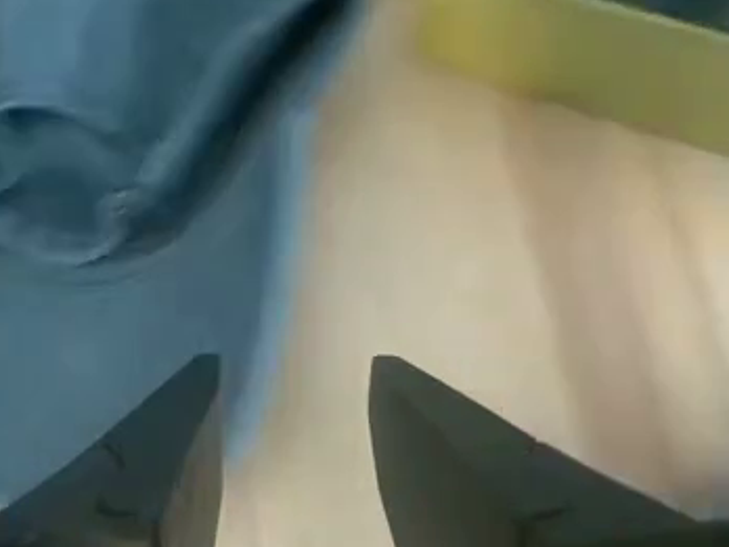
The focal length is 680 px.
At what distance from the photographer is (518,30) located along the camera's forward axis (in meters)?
0.224

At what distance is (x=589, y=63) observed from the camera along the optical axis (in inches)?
9.08

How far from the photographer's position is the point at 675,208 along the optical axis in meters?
0.261

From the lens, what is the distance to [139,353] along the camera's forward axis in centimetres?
21.8

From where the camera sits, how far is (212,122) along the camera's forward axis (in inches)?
8.41

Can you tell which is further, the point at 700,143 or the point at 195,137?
the point at 700,143

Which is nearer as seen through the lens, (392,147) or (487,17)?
(487,17)

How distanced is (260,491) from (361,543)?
0.122ft

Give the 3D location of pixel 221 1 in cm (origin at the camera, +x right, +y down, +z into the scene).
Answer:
(-5.0, -9.4, 22.8)

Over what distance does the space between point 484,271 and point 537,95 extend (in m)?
0.069

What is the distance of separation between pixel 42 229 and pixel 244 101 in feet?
0.264

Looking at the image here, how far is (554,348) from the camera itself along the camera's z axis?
24.7 cm

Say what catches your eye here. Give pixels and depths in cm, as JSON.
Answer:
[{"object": "hat", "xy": [11, 202], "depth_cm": 21.4}]

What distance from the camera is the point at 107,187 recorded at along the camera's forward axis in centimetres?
21.9

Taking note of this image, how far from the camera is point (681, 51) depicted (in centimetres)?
21.1

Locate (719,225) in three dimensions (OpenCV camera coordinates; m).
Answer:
(0.121, -0.017, 0.261)

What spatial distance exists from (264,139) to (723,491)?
0.188 metres

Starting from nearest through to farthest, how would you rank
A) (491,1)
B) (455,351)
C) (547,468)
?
(547,468) → (491,1) → (455,351)
